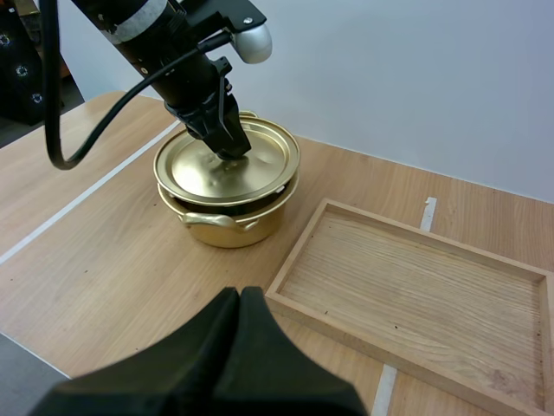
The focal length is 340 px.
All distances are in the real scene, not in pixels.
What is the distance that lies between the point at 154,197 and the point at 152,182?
0.03 meters

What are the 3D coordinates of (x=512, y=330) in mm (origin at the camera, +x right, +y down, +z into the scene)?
(227, 116, 323)

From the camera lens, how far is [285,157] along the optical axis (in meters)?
0.40

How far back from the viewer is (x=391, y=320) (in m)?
0.33

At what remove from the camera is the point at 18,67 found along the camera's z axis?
1866 millimetres

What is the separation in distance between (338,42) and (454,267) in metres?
0.32

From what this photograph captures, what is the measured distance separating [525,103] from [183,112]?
39.0cm

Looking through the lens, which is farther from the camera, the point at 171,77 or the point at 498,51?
the point at 498,51

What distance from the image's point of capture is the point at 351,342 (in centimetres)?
31.5

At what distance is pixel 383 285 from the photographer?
360mm

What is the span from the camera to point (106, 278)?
1.239 ft

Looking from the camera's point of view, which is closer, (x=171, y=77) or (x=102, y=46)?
(x=171, y=77)

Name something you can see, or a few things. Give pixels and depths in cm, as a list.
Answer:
- empty wooden tray [415, 295]: 35.1 cm
- golden pot [232, 223]: 33.2 cm

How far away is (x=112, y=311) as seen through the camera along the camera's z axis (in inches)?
13.75

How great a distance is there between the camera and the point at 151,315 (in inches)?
13.62

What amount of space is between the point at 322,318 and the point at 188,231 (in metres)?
0.21

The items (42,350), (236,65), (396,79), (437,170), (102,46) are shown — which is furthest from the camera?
(102,46)

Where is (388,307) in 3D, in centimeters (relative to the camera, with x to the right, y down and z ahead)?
(11.1, 9.8, 34.2)
